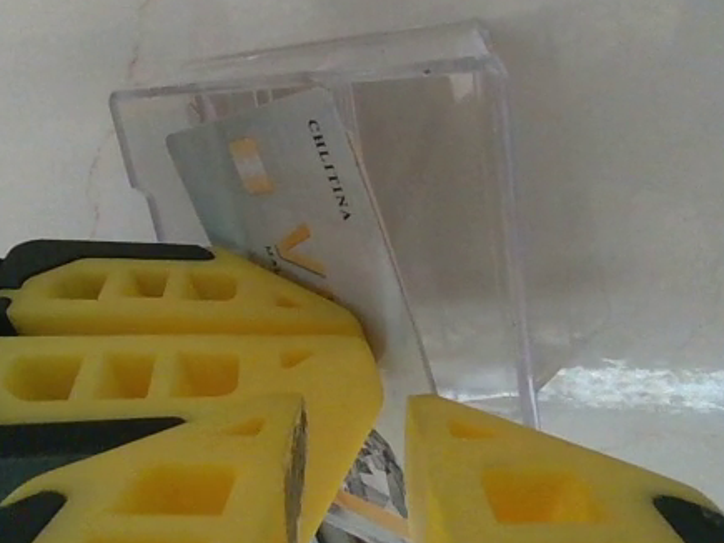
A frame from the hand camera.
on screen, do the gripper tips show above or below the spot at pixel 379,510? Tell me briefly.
In the image, the gripper tips are above the spot at pixel 379,510.

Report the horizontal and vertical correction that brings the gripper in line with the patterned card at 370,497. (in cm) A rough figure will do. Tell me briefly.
Approximately 0 cm right and 4 cm down.

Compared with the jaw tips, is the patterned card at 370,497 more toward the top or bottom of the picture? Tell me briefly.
The patterned card at 370,497 is nearer the bottom of the picture than the jaw tips.

